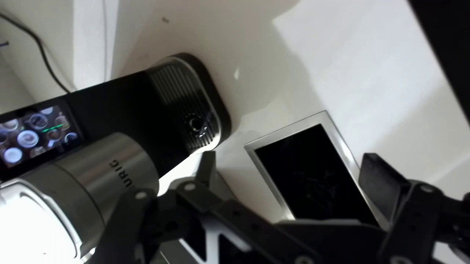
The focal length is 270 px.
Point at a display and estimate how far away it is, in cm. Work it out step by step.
Position in the image: (43, 130)
Opposite edges: (28, 114), (42, 153)
Size in pixels = √((42 − 28)² + (153 − 114)²) = 41 px
Real size ≈ 5.8 cm
Distance = focal length × real size / size in pixels = 270 × 5.8 / 41 = 38.2 cm
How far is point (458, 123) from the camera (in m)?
0.344
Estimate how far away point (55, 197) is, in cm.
28.0
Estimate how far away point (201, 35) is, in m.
0.484
